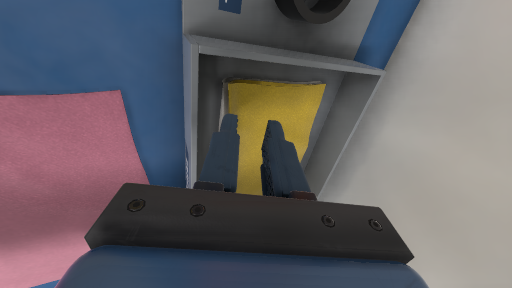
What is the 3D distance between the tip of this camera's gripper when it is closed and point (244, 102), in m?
0.05

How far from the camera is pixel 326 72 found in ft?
0.72

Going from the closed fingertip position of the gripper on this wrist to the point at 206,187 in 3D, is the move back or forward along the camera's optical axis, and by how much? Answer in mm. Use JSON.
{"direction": "back", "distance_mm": 76}

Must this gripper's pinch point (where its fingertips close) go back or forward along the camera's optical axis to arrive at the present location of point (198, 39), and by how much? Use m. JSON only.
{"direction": "back", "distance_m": 0.020}

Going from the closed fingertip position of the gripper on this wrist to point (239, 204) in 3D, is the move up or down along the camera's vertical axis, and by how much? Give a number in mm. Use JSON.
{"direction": "down", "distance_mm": 30}

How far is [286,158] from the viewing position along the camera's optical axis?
0.11 metres

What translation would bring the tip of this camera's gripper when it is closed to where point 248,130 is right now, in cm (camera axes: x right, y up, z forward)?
(-0.4, 0.6, 6.2)

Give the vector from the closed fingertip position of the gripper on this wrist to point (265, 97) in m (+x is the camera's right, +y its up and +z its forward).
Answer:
(0.015, 0.040, 0.047)

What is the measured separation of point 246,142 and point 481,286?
0.28m

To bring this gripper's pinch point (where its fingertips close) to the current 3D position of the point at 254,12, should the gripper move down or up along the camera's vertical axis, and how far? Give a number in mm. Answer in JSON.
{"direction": "up", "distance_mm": 99}

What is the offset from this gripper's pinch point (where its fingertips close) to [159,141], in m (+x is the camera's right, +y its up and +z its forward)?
(-0.094, -0.007, 0.041)

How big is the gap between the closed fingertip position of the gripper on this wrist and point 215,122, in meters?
0.06

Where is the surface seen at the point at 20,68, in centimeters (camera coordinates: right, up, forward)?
(-15.7, 5.0, 12.7)

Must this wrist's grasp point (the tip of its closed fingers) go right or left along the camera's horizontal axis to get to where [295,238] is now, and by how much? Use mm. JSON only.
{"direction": "right", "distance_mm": 16}

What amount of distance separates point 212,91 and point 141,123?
7.2 cm

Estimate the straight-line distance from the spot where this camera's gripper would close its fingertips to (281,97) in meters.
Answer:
0.08

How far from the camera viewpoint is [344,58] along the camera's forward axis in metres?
0.22

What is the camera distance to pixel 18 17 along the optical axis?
0.11m

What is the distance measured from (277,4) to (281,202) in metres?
0.17

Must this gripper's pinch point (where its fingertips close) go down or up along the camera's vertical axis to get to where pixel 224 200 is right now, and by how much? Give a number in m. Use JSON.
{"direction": "down", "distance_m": 0.028}
